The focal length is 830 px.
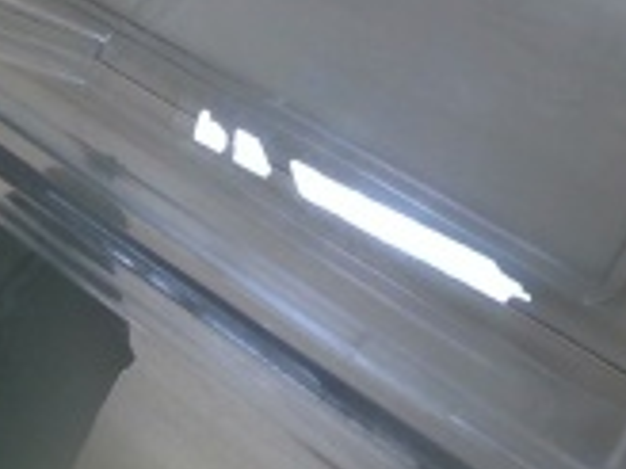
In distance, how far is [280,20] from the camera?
0.178 meters

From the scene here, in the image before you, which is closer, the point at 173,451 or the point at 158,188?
the point at 173,451

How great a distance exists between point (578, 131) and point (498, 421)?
0.058 meters

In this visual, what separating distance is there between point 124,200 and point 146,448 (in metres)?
0.049

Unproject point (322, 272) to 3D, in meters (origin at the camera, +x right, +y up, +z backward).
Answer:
(0.002, -0.007, -0.151)

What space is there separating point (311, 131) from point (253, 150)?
0.039 ft

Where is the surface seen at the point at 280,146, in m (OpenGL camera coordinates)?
(-0.006, 0.017, -0.164)

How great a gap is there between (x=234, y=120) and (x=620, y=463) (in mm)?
95

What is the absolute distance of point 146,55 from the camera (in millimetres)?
179

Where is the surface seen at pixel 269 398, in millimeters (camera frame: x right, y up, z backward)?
(-7, -27, -142)

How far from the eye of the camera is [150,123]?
172 mm

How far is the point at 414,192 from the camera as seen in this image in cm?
15.4

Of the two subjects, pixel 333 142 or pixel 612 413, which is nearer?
pixel 612 413

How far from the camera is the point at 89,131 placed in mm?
174

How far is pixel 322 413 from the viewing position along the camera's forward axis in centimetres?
13.9

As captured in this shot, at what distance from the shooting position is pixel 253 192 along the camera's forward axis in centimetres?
16.1

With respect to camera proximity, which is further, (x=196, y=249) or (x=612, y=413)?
(x=196, y=249)

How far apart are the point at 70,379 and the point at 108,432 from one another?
62 millimetres

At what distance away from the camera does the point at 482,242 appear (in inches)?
5.80

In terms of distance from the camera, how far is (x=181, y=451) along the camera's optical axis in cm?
14.1
